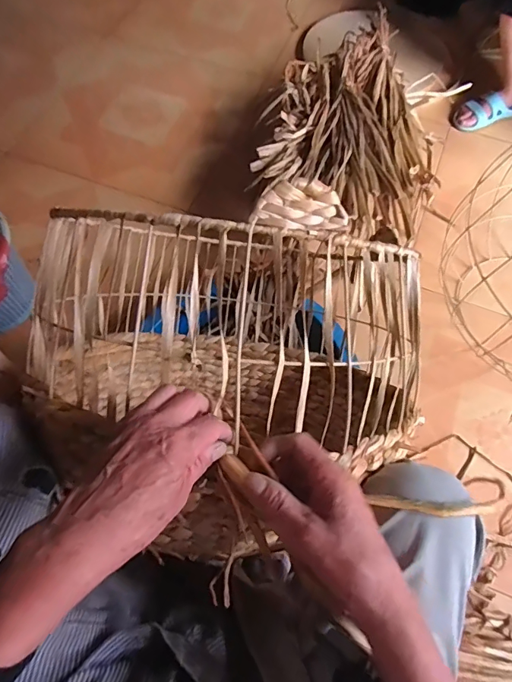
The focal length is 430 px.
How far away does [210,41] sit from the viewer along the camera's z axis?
1441mm

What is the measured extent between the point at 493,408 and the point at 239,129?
101.3 centimetres

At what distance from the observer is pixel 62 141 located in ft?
3.854

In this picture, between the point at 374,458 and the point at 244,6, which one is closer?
the point at 374,458

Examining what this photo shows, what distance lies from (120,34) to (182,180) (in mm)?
733

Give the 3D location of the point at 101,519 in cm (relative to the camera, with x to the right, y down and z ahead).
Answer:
(-10.4, 12.0, 28.8)

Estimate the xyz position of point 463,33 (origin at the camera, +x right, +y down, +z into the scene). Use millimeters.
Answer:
(733, -1089, 1513)

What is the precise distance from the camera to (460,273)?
1067 mm

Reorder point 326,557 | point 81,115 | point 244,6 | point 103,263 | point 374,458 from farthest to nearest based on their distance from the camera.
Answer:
point 244,6 → point 81,115 → point 103,263 → point 374,458 → point 326,557

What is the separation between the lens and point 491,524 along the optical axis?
2.820ft

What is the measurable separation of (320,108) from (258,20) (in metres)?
0.747

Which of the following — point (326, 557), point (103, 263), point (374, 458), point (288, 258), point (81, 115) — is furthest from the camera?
point (81, 115)

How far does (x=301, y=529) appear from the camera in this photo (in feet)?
1.042

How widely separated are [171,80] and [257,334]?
96.5cm

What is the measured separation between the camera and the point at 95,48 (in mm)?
1386

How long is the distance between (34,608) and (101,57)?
62.30 inches

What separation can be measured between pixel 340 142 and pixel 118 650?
95.1cm

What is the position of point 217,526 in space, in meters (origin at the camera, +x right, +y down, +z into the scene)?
(-0.038, 0.183, 0.420)

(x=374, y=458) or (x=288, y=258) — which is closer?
(x=374, y=458)

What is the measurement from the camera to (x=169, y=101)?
1.313 metres

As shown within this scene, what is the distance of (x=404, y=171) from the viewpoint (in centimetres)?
87.6

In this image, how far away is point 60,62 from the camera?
1.334 metres
